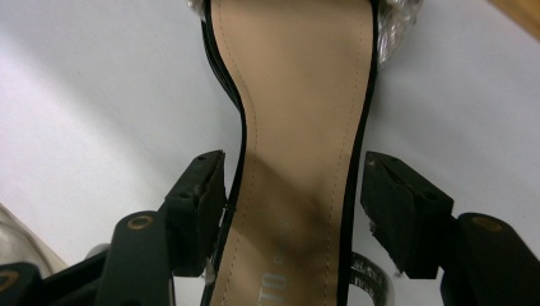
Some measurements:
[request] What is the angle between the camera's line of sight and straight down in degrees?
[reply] 5 deg
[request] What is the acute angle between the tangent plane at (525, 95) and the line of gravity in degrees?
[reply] 90 deg
